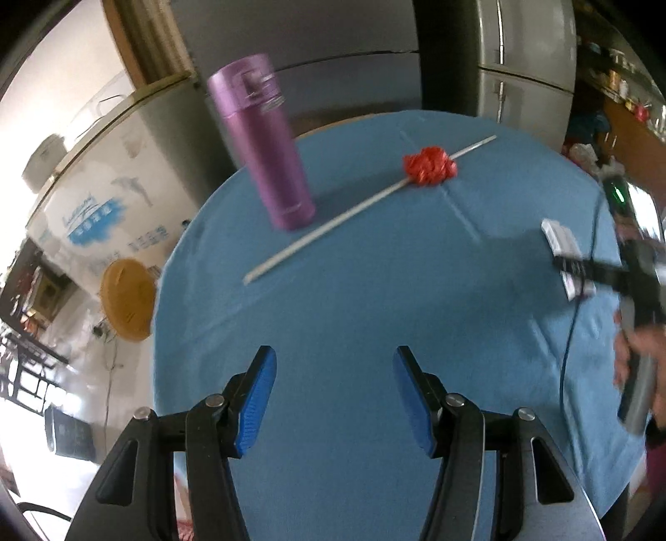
Operator: What depth would a depth sensor at the camera report for the purple thermos located at column 262, row 141?
Robot: 0.221 m
Operator: What distance is the orange lid located at column 127, row 305 from the camera at?
Robot: 0.713 m
Operator: the depth at the surface at column 214, row 197?
Robot: 0.425 m
